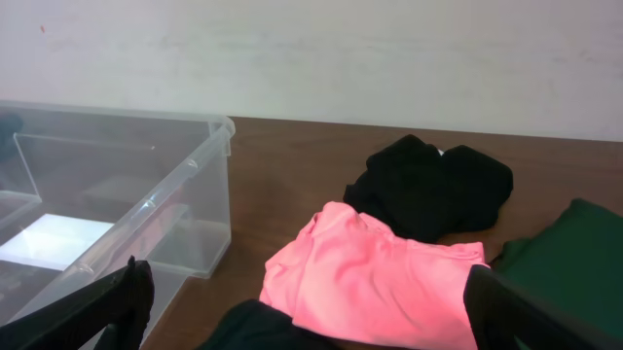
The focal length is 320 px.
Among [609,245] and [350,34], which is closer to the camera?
[609,245]

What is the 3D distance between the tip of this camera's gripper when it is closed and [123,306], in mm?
50

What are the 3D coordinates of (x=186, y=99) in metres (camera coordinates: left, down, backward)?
(0.255, -0.155, -0.656)

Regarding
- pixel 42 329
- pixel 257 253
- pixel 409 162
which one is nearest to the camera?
pixel 42 329

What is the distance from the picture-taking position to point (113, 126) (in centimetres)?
32.1

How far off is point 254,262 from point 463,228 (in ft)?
0.731

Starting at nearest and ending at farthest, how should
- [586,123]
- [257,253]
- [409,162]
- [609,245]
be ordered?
[609,245]
[257,253]
[409,162]
[586,123]

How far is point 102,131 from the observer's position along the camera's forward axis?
1.064ft

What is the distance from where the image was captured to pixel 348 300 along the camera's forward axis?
0.229m

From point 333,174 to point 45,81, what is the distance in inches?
27.95

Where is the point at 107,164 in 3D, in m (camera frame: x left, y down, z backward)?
(0.219, -0.010, -0.342)

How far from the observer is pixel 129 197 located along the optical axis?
1.195ft

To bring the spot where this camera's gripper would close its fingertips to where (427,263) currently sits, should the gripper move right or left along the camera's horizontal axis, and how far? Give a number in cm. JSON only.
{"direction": "right", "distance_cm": 9.5}

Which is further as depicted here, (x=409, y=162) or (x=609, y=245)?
(x=409, y=162)

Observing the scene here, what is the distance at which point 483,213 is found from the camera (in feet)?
1.100

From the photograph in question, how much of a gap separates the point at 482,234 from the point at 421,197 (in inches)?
3.05

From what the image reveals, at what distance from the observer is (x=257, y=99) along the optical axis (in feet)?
2.048

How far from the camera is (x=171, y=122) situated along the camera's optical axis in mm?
309

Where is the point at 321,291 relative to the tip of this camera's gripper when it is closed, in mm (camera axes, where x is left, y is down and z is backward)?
(-10, 53, -140)

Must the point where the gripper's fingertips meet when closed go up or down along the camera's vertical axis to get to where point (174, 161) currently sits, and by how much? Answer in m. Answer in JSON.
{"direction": "up", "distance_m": 0.047}

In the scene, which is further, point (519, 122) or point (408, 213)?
point (519, 122)

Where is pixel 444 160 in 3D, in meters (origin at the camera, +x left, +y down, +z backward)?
(-0.167, -0.016, -0.389)

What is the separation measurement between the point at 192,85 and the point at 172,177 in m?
0.459

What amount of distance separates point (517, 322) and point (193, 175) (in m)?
0.226

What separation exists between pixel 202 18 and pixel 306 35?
193 mm

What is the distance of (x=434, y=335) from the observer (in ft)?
0.690

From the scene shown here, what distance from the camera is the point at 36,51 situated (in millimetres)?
672
